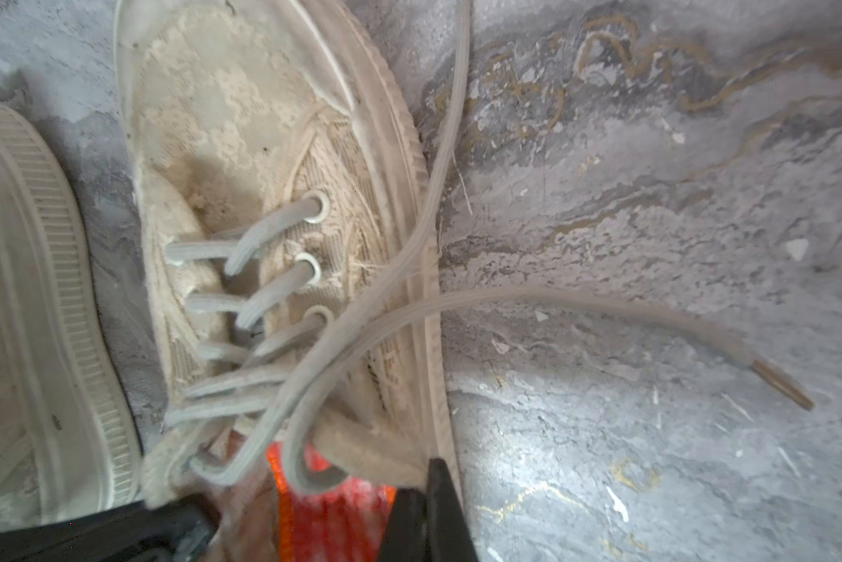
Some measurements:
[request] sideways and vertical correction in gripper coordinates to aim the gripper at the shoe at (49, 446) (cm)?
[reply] Left: 20.5 cm; down: 6.8 cm.
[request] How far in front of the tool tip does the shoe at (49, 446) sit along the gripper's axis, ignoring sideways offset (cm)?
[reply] Approx. 6.5 cm.
